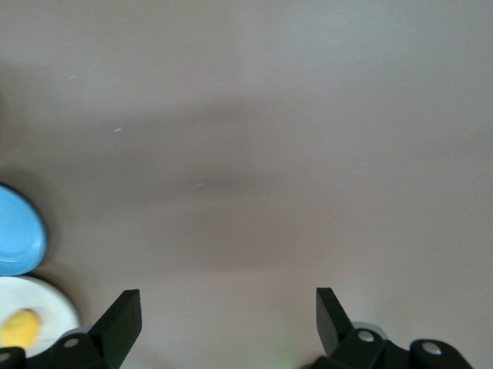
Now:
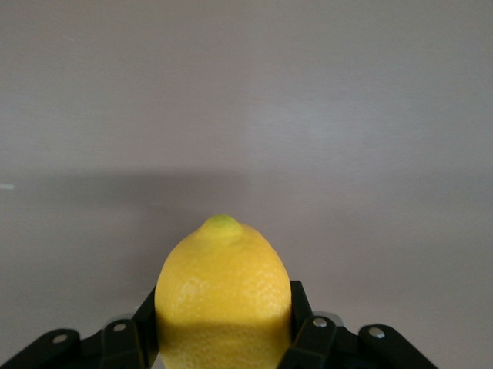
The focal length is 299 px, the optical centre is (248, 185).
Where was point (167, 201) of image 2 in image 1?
[209, 122]
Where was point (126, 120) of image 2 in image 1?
[178, 79]
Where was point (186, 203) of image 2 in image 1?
[219, 122]
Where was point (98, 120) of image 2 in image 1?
[163, 82]
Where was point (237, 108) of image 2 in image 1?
[238, 61]
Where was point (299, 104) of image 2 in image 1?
[274, 52]
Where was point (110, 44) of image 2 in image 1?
[160, 36]
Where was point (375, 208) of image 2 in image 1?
[329, 108]
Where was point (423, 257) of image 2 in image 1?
[362, 133]
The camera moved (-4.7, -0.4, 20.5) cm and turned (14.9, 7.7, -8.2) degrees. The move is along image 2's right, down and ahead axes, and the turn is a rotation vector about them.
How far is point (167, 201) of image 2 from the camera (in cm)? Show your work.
In image 1: (209, 122)
Lens distortion: small
Corrected for the turn = (209, 122) rotated by (-14.9, -7.7, 8.2) degrees = (172, 192)
Disparity in y = 192 - 201 = -9 px, too small to triangulate
Depth ≈ 26.1 cm
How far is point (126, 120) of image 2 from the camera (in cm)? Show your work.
In image 1: (178, 79)
Lens distortion: small
Corrected for the turn = (178, 79) rotated by (-14.9, -7.7, 8.2) degrees = (150, 147)
Disparity in y = 147 - 120 = 27 px
Pixels from centre = 147 - 185 = -38 px
Depth = (focal length * move down - pixels from centre * move ahead) / disparity = (299 * (-0.4) - (-38) * 20.5) / 27 = (-119.6 - (-779)) / 27 = 659.4 / 27 = 24.4 cm
